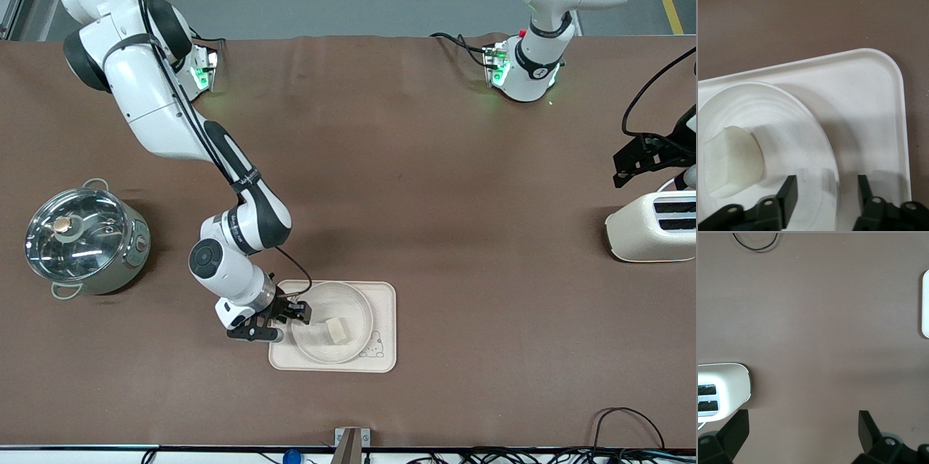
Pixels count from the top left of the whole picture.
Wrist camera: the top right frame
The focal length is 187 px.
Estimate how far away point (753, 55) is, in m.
0.220
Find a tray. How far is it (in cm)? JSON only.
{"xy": [876, 115], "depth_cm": 16.5}
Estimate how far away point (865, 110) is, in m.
0.168
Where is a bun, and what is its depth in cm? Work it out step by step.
Location: (732, 161)
Endpoints: (716, 135), (743, 190)
Apparent size = sqrt((743 - 716)^2 + (190 - 135)^2) = 61 px
Actual size ≈ 5.9 cm
Depth = focal length * actual size / apparent size = 187 * 5.9 / 61 = 18.1 cm
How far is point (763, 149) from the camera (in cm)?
20.4
